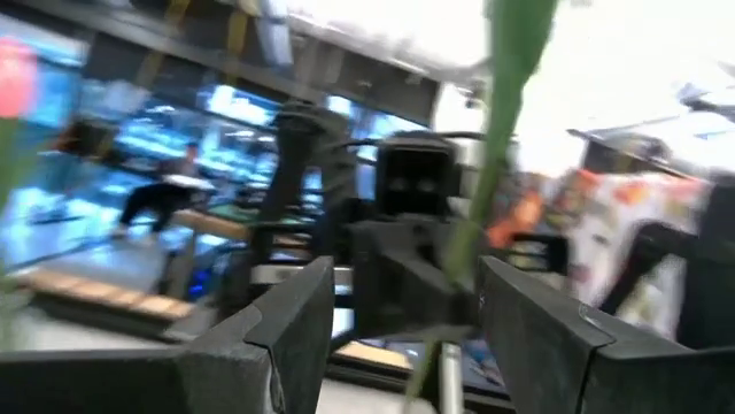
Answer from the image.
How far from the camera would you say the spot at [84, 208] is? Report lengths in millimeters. It's about 3569 mm away.
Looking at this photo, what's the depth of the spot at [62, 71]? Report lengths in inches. That's 143.1 in.
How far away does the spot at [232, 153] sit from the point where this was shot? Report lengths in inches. It's 151.2 in away.
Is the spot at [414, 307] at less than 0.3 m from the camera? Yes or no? Yes
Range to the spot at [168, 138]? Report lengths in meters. It's roughly 3.744 m from the lens.
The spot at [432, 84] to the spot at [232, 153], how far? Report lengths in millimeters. Somewhere around 2347 mm.
